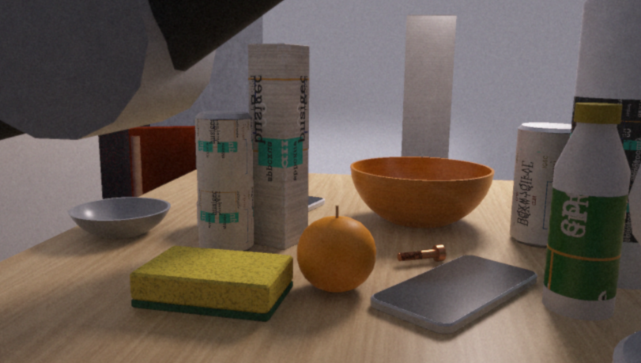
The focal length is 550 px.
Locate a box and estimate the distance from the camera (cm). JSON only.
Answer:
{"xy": [280, 141], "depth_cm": 52.7}

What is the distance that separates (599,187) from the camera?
37.9 centimetres

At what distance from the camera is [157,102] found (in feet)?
0.96

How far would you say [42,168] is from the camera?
864 mm

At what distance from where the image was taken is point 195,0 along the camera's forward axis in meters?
0.26

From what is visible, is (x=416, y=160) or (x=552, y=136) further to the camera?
(x=416, y=160)

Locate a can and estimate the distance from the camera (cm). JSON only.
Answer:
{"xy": [224, 179], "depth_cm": 50.9}

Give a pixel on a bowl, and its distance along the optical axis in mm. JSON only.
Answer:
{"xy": [419, 194], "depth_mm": 578}

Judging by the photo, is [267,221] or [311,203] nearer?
[267,221]

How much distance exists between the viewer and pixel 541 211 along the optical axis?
1.811ft

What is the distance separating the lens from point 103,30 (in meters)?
0.25

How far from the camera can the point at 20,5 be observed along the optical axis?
0.832 ft

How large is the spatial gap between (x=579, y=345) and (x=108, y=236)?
440mm

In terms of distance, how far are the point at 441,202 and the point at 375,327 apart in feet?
0.75

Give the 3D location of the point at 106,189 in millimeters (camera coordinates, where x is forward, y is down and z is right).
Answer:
(2145, 31, -825)

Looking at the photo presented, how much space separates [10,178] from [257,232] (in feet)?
1.47

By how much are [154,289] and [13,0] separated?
0.724ft

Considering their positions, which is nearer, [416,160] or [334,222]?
[334,222]

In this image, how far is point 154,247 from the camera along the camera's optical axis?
1.812ft

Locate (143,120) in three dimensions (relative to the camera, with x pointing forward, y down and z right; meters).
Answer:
(0.308, -0.034, -0.098)

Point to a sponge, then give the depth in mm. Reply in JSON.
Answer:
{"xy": [213, 282], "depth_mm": 393}
